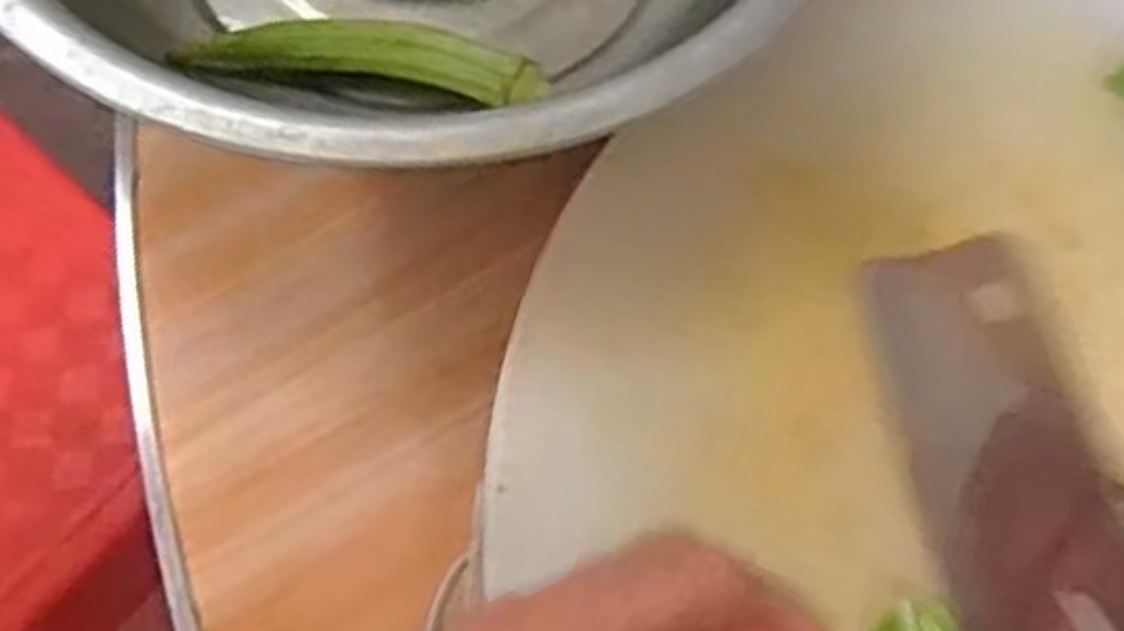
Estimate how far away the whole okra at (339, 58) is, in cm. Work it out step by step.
Edge pixels: (189, 46), (546, 89)
Actual size ≈ 11.8 cm
Size in the image = √((546 − 189)² + (89 − 46)²) = 360 px
Focal length ≈ 1260 px
Distance = focal length × actual size ÷ size in the image = 1260 × 11.8 ÷ 360 = 41.3 cm
